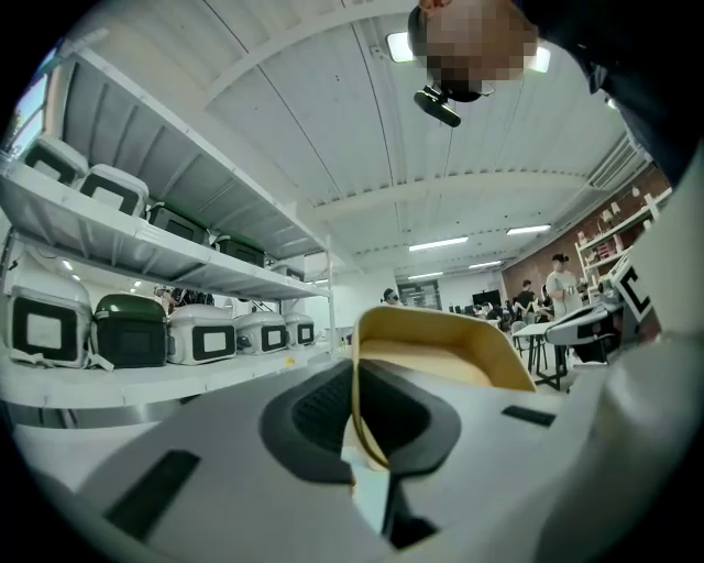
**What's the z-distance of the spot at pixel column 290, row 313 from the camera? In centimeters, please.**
Along the camera's viewing axis, the spot at pixel column 290, row 313 is 115 cm out.

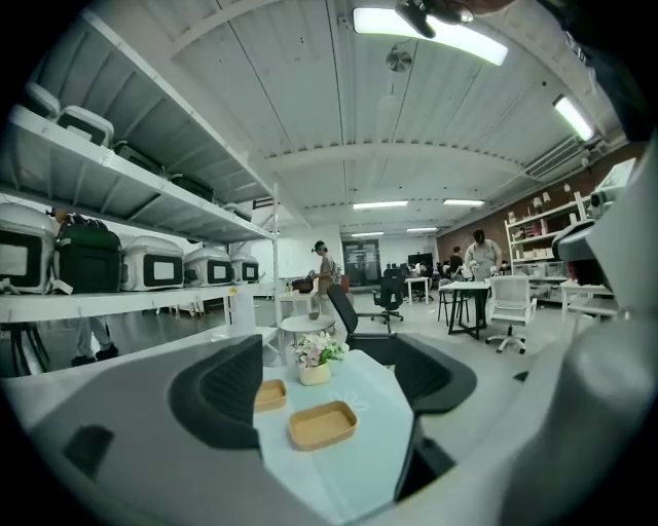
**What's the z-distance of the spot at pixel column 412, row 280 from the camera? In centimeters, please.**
Along the camera's viewing axis, the spot at pixel column 412, row 280 is 382 cm out.

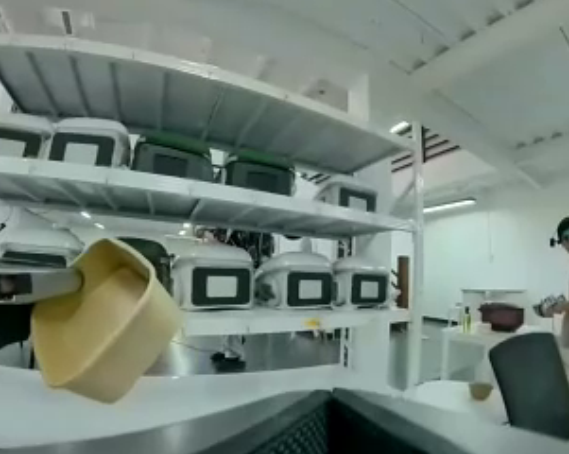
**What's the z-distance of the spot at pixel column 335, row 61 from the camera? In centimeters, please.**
Along the camera's viewing axis, the spot at pixel column 335, row 61 is 182 cm out.

